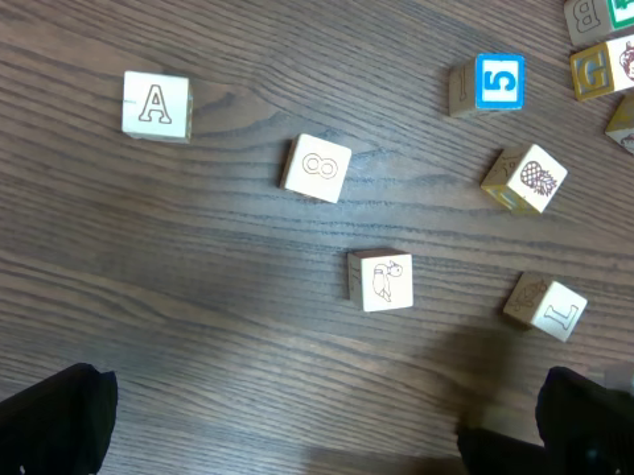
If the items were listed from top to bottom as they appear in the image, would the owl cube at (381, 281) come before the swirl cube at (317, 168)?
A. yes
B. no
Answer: B
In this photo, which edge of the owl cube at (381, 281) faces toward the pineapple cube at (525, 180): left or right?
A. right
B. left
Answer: A
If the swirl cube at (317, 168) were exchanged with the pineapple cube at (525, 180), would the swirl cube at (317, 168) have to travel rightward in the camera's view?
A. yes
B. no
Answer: A
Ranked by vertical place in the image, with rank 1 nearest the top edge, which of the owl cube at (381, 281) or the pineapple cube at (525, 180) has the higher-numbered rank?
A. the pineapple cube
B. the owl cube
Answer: B
